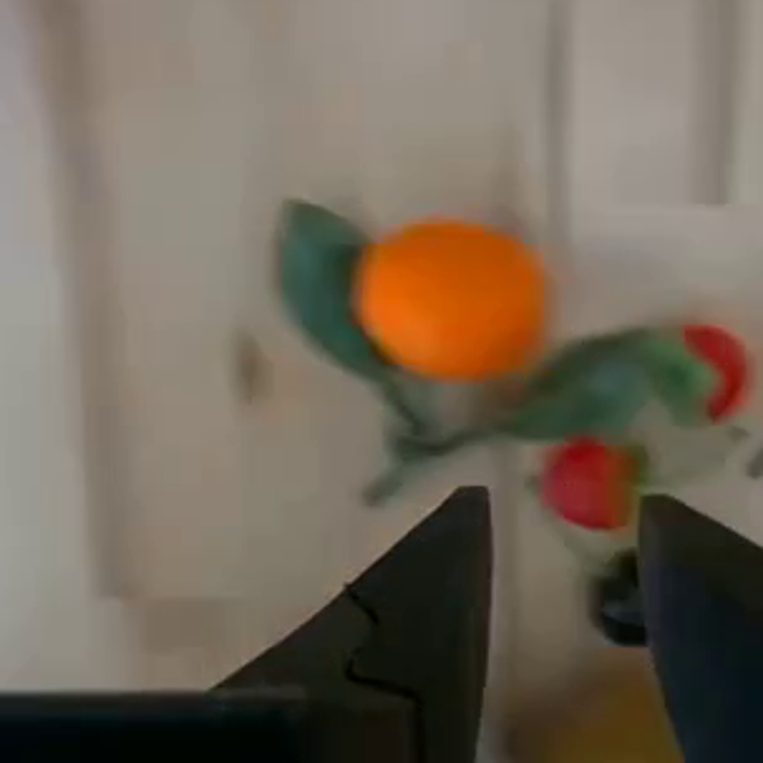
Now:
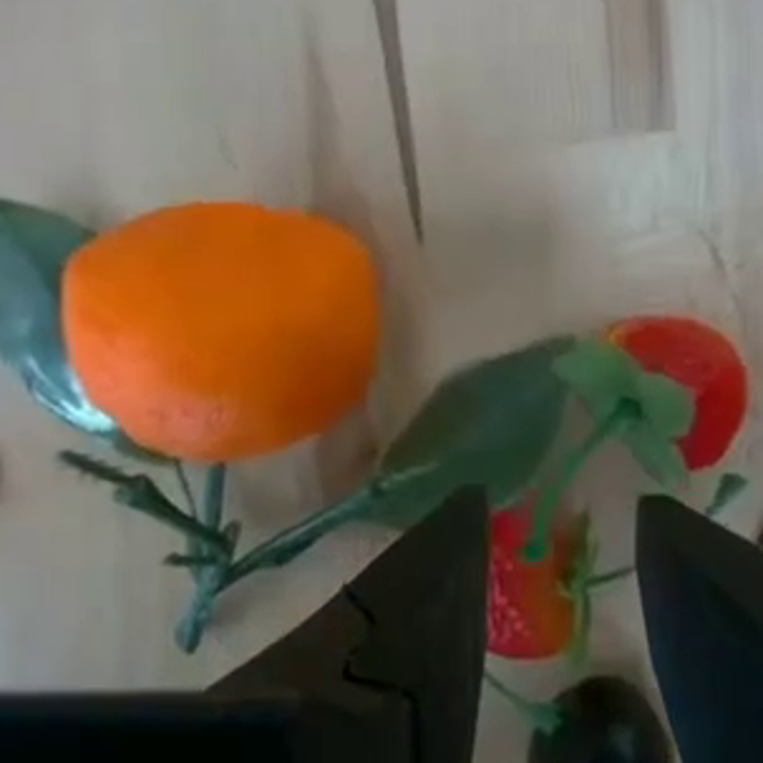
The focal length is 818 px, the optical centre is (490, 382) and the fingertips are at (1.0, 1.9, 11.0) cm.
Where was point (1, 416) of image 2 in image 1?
[267, 340]
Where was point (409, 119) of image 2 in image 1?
[565, 177]
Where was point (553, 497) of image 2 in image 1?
[622, 431]
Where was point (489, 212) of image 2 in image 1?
[611, 242]
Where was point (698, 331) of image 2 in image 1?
[728, 337]
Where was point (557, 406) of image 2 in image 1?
[635, 374]
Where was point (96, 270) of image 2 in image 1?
[387, 263]
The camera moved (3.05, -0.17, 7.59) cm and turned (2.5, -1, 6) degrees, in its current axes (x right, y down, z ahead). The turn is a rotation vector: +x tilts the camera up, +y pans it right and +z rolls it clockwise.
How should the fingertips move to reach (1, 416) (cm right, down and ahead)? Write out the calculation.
Same point in image 1: (267, 340)
Lens distortion: small
With the camera's turn undone = (267, 340) rotated by (-2.5, 1, -6) degrees = (281, 398)
Parallax in x = 281 - 1 = 280 px
Pixels from centre = 281 - 490 = -209 px
Depth = (focal length * move right - pixels from centre * move ahead) / parallax = (818 * 3.05 - (-209) * 7.59) / 280 = (2494.9 - (-1586.31)) / 280 = 4081.21 / 280 = 14.6 cm
Right of the camera = (x - centre x) * depth / focal length = (1 - 490) * 14.6 / 818 = -8.7 cm
Down from the camera = (y - centre y) * depth / focal length = (416 - 382) * 14.6 / 818 = 0.6 cm
Offset = (right, down, depth) - fingertips = (-8.7, 0.6, 14.6) - (1.0, 1.9, 11.0) = (-9.7, -1.3, 3.6) cm
Would closing now pinch that exact spot? no
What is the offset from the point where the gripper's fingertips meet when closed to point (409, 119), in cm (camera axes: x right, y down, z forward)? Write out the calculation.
Same point in image 1: (565, 177)
Lens distortion: small
With the camera's turn undone = (565, 177) rotated by (-2.5, 1, -6) degrees = (559, 207)
Parallax in x = 559 - 409 = 150 px
Pixels from centre = 559 - 490 = 69 px
Depth = (focal length * move right - pixels from centre * move ahead) / parallax = (818 * 3.05 - 69 * 7.59) / 150 = (2494.9 - 523.71) / 150 = 1971.19 / 150 = 13.1 cm
Right of the camera = (x - centre x) * depth / focal length = (409 - 490) * 13.1 / 818 = -1.3 cm
Down from the camera = (y - centre y) * depth / focal length = (119 - 382) * 13.1 / 818 = -4.2 cm
Offset = (right, down, depth) - fingertips = (-1.3, -4.2, 13.1) - (1.0, 1.9, 11.0) = (-2.3, -6.1, 2.1) cm
Would closing now pinch that exact spot? no
